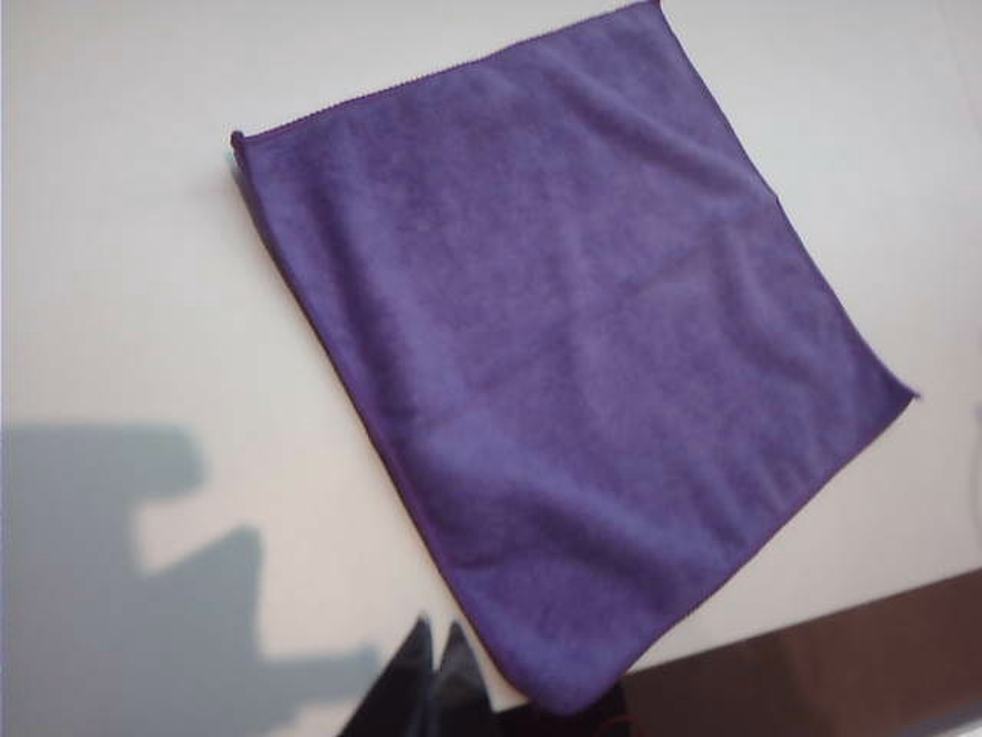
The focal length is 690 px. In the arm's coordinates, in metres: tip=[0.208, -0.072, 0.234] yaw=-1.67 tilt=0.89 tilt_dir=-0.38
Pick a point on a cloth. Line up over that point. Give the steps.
Cloth: at (605, 369)
Going straight down, the gripper lands at: (306, 623)
Gap right in the picture ≈ 0.136 m
Gap up in the picture ≈ 0.127 m
Picture right, in the arm's axes = (cos(yaw), sin(yaw)) = (cos(-1.67), sin(-1.67)) = (-0.099, -0.995)
Picture up, in the arm's axes = (-sin(yaw), cos(yaw)) = (0.995, -0.099)
Move = gap right * picture right + gap up * picture up = 0.136 * (-0.099, -0.995) + 0.127 * (0.995, -0.099) = (0.113, -0.148) m
Target = tip + move = (0.208, -0.072) + (0.113, -0.148) = (0.321, -0.220) m
Distance to move = sqrt(0.113^2 + (-0.148)^2) = 0.186 m
Lined up before moving (within 0.02 m)? 0.186 >= 0.02, so no
